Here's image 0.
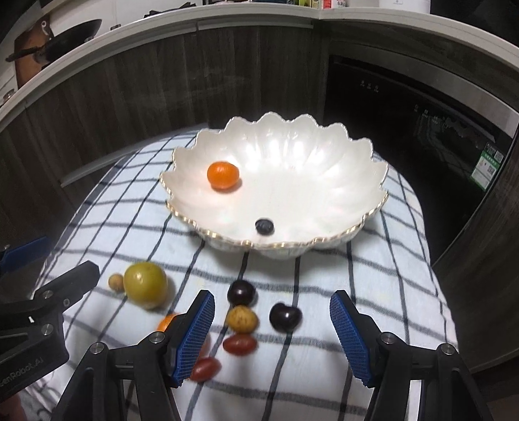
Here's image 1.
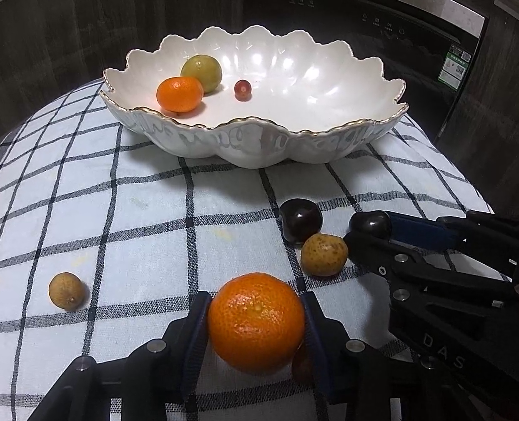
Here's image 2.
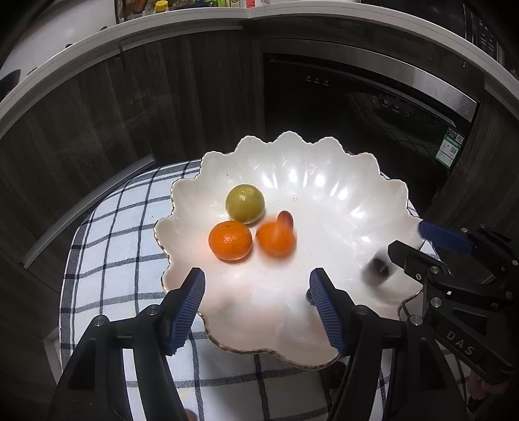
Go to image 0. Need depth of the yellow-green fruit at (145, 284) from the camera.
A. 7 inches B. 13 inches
A.
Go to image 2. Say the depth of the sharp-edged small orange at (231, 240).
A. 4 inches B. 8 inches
B.
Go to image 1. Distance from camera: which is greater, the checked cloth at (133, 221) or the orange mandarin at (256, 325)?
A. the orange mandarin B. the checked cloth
B.
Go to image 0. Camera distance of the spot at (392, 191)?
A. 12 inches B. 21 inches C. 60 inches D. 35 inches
A.
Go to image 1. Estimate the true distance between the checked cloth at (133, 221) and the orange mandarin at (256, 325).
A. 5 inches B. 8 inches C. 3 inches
A.
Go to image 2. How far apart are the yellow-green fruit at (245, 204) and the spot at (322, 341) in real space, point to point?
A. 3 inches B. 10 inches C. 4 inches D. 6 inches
D.
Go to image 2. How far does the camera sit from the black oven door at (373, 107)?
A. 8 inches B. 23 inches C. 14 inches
C.
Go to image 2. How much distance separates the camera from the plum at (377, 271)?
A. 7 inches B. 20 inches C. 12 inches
A.
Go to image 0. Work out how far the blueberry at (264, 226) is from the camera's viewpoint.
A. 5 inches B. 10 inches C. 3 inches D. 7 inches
B.
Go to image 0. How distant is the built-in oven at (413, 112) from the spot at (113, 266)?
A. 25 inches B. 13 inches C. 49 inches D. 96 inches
A.
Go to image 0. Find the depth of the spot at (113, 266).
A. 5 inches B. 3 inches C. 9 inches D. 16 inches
C.
